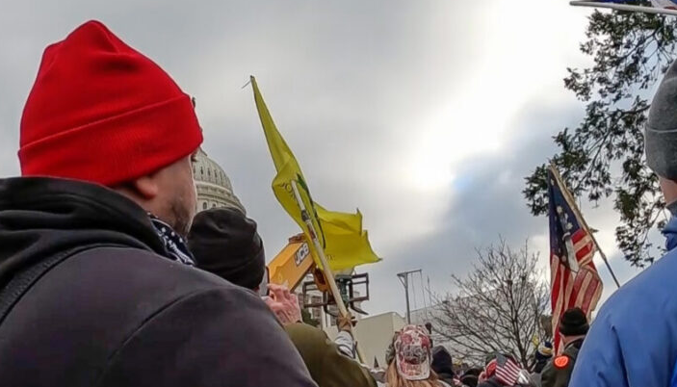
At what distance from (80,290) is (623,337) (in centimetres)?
112

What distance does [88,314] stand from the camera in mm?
1220

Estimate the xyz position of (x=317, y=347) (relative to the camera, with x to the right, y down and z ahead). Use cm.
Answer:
(-9, 68, 415)

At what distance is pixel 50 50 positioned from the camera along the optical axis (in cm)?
176

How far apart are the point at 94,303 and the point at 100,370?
10 centimetres

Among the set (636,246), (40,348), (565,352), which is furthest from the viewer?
(636,246)

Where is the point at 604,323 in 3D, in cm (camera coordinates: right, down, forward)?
(56, 27, 195)

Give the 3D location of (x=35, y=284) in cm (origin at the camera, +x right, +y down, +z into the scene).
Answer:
(-43, 13, 135)

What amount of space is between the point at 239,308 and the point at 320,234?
889cm

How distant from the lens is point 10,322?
1318 mm

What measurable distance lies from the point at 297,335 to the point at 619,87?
13.3 metres

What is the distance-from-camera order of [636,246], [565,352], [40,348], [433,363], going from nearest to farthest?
[40,348] < [565,352] < [433,363] < [636,246]

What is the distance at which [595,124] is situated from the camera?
53.5 ft

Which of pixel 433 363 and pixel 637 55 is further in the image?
pixel 637 55

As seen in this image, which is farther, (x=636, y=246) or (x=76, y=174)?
(x=636, y=246)

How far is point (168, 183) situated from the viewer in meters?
1.67

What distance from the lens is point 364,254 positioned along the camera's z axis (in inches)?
521

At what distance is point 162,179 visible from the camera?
1.67 metres

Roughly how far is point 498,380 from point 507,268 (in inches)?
1537

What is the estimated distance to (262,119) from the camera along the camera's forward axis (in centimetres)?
971

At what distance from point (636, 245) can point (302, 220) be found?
8166 mm

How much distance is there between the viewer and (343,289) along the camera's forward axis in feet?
155

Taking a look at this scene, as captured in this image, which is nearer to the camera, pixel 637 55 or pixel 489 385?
pixel 489 385
